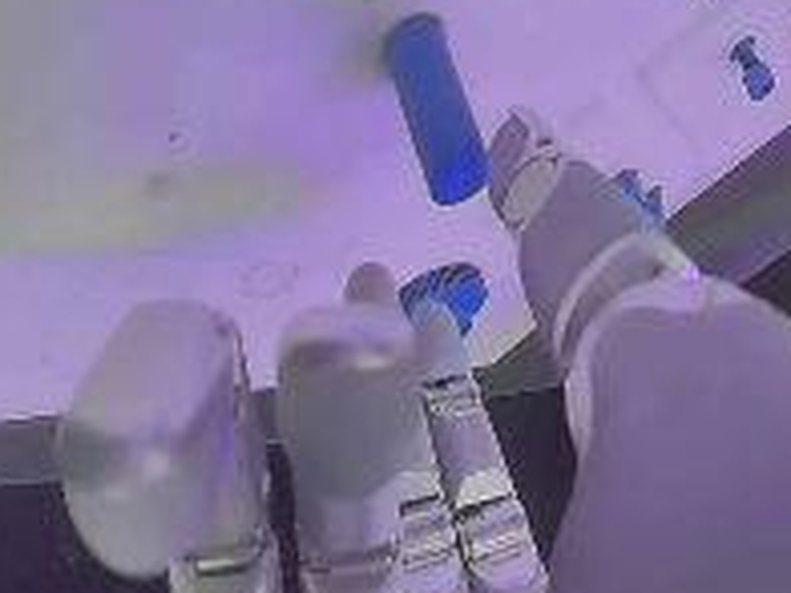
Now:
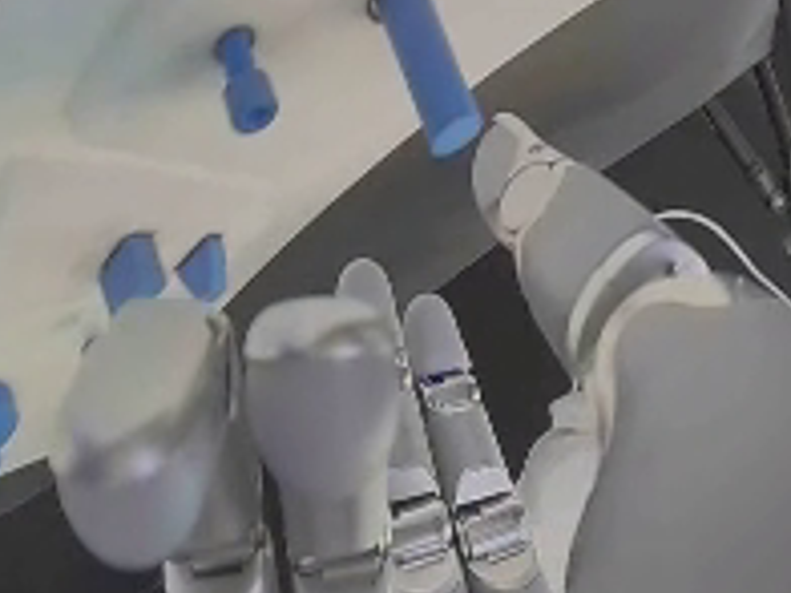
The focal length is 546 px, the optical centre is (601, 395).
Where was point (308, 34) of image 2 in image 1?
[762, 47]
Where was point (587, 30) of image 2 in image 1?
out of view
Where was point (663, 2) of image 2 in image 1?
out of view
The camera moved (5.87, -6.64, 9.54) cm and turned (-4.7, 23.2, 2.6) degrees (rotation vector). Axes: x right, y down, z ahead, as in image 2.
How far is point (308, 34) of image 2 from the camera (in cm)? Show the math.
Same point in image 1: (762, 47)
Lens distortion: too large to triangulate
Depth ~ 12.9 cm
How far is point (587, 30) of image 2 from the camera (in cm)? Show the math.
Same point in image 1: out of view, so can't triangulate
Depth ~ 25.4 cm
